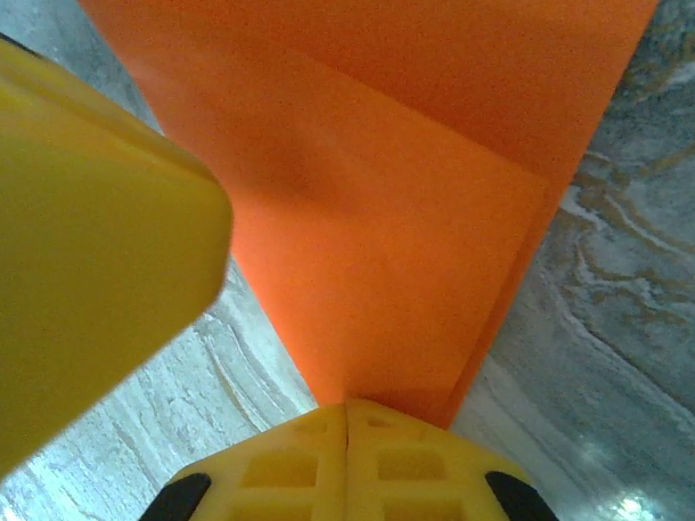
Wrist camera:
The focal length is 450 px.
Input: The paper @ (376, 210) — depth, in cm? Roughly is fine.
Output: 8
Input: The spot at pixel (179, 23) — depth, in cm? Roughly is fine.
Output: 8
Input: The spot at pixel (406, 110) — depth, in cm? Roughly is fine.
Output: 7
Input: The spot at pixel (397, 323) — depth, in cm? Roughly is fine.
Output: 8
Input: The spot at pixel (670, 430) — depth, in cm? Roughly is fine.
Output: 7
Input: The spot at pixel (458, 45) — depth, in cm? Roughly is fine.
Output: 6
